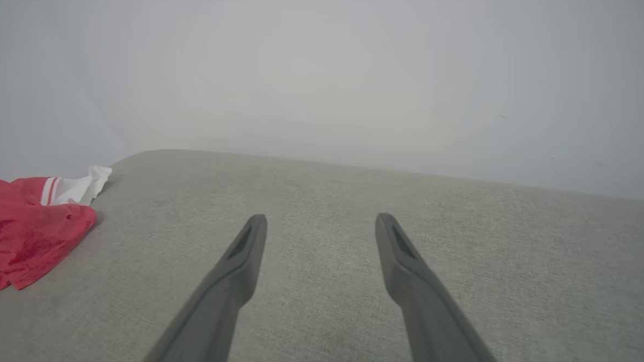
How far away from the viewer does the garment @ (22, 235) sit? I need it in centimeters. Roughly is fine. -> 28 centimetres
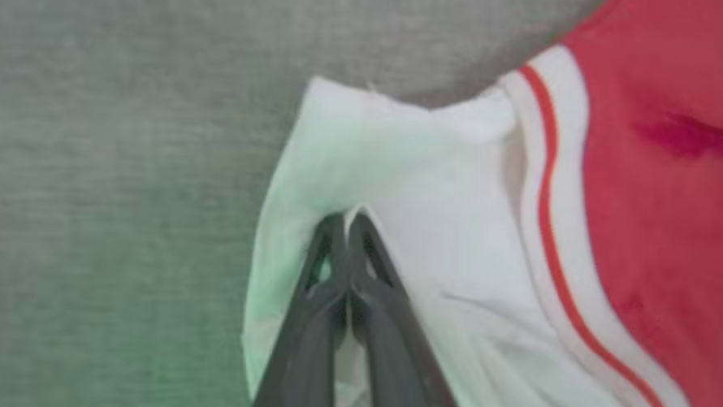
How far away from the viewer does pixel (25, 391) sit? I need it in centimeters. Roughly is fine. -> 10 centimetres
